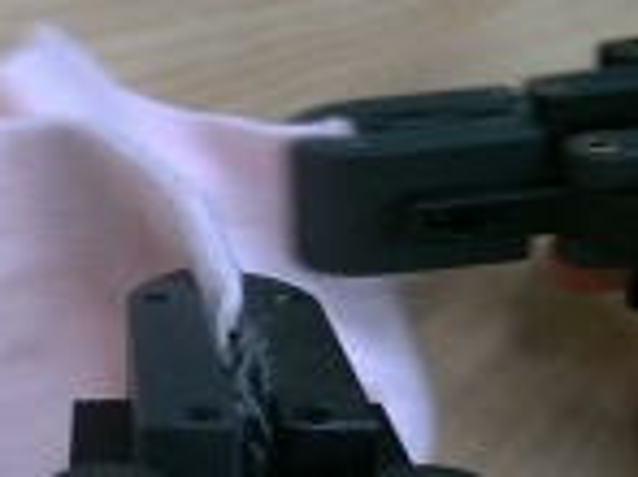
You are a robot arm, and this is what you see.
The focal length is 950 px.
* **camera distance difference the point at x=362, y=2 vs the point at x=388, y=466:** 17.2 centimeters
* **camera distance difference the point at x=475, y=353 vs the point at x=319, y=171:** 4.6 centimeters
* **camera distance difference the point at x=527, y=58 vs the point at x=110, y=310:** 16.1 centimeters
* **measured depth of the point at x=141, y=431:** 7.7 centimeters
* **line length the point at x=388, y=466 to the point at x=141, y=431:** 2.2 centimeters
